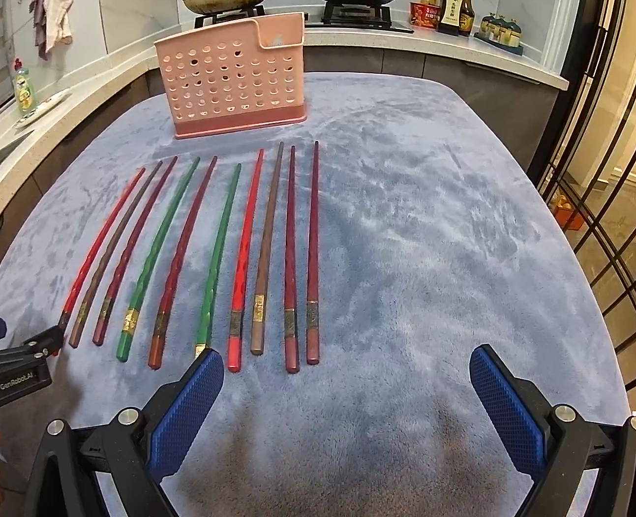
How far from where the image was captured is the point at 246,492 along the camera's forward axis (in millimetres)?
120

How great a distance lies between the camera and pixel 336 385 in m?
0.158

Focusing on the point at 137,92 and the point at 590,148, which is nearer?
the point at 137,92

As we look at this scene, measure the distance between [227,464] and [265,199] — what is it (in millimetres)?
208

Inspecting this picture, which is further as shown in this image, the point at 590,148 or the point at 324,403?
the point at 590,148

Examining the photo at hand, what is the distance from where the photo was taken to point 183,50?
273mm

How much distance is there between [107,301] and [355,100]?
1.341ft

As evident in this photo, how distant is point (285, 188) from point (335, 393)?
0.183m

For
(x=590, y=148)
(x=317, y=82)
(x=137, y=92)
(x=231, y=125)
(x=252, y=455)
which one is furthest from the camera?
(x=590, y=148)

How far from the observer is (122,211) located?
274 mm

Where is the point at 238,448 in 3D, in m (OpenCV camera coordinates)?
(-0.045, 0.101, 0.137)

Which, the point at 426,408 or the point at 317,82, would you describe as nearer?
the point at 426,408

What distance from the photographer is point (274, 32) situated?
0.313 m

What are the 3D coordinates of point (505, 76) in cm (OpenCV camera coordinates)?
(55.0, -56.6, 67.1)

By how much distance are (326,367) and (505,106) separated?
1.005 m

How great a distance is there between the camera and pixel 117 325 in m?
0.188

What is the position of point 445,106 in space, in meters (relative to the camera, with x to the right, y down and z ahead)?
(0.198, -0.246, 0.412)

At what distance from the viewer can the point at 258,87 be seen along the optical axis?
32.4 centimetres

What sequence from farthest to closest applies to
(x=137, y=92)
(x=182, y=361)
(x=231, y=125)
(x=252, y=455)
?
1. (x=137, y=92)
2. (x=231, y=125)
3. (x=182, y=361)
4. (x=252, y=455)

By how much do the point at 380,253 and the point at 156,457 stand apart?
0.616 feet

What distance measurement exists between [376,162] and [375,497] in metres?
0.283

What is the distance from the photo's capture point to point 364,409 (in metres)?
0.148

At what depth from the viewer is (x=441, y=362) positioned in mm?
161
